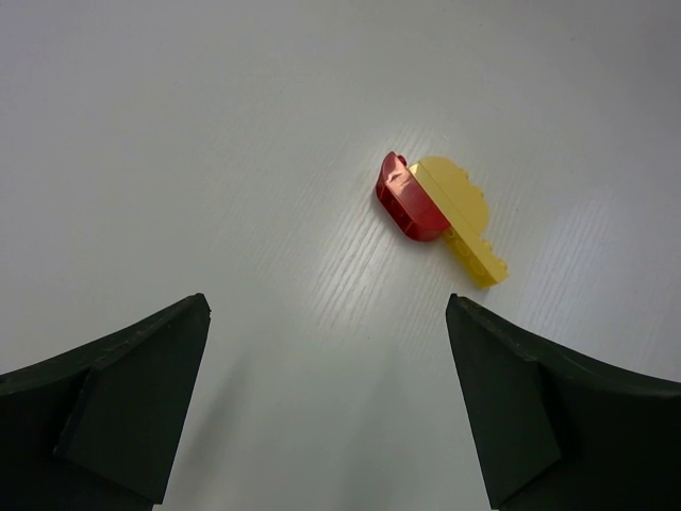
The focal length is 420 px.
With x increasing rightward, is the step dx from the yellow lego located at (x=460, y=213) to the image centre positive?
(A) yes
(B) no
(B) no
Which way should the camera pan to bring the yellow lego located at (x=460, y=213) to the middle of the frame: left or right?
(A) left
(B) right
(B) right
